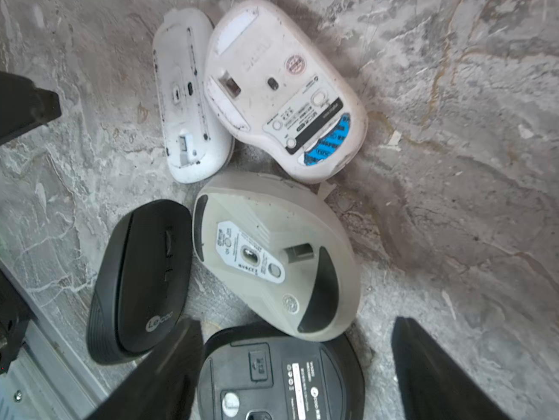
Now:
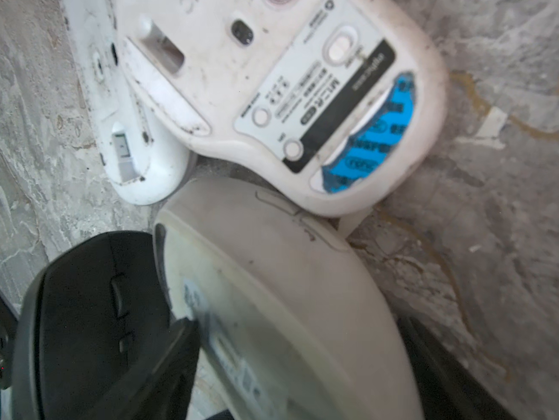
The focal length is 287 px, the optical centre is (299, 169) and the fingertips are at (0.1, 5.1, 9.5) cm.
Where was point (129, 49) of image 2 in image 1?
[211, 82]
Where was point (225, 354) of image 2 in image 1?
[247, 259]
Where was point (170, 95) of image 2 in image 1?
[230, 108]
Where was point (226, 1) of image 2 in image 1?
[267, 68]
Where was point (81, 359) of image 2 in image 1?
[144, 278]
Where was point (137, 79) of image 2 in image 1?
[212, 98]
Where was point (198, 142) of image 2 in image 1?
[242, 134]
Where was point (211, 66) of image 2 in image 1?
[254, 97]
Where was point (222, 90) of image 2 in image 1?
[259, 110]
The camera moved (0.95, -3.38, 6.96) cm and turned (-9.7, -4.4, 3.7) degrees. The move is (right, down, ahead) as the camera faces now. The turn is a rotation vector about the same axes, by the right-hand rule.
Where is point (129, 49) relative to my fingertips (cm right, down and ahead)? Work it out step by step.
In image 1: (211, 82)
Lens distortion: small
Corrected for the turn = (211, 82) rotated by (9.7, 4.4, -3.7) degrees = (222, 34)
Disparity in x = 222 - 129 = 93 px
Pixels from centre = 222 - 299 = -77 px
Depth = (focal length × move right - pixels from centre × move ahead) / disparity = (287 × 0.95 - (-77) × 6.96) / 93 = (272.65 - (-535.92)) / 93 = 808.57 / 93 = 8.7 cm
Right of the camera ≈ -5.2 cm
Down from the camera ≈ -3.4 cm
Offset = (right, down, depth) - fingertips = (-5.2, -3.4, 8.7) - (0.1, 5.1, 9.5) = (-5.3, -8.5, -0.8) cm
Is that point where the fingertips would close? no
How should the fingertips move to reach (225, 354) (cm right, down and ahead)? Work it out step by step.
In image 1: (247, 259)
Lens distortion: small
Corrected for the turn = (247, 259) rotated by (9.7, 4.4, -3.7) degrees = (275, 210)
Disparity in y = 210 - 354 = -144 px
Pixels from centre = 210 - 169 = 41 px
Depth = (focal length × move down - pixels from centre × move ahead) / disparity = (287 × (-3.38) - 41 × 6.96) / (-144) = (-970.06 - 285.36) / (-144) = -1255.42 / (-144) = 8.7 cm
Right of the camera ≈ -2.3 cm
Down from the camera ≈ 5.3 cm
Offset = (right, down, depth) - fingertips = (-2.3, 5.3, 8.7) - (0.1, 5.1, 9.5) = (-2.4, 0.2, -0.8) cm
Is that point where the fingertips would close? maybe
